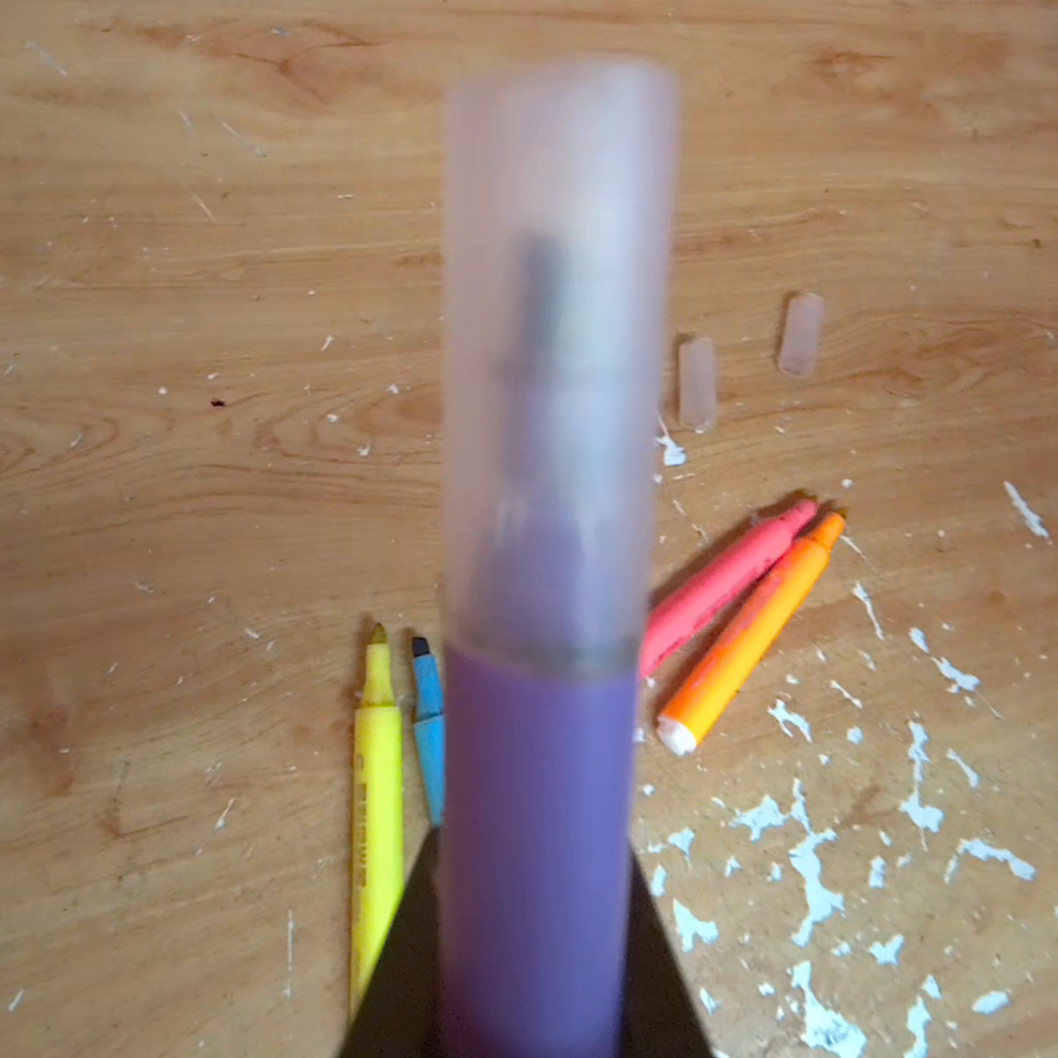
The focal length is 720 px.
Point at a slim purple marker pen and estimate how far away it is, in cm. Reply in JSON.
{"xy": [593, 179], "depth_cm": 4.3}
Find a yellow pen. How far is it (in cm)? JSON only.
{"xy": [379, 728], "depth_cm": 23.6}
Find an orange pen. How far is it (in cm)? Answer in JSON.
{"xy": [737, 652], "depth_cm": 27.1}
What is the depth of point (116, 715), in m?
0.23
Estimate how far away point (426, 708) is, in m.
0.24
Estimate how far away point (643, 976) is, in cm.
7.0
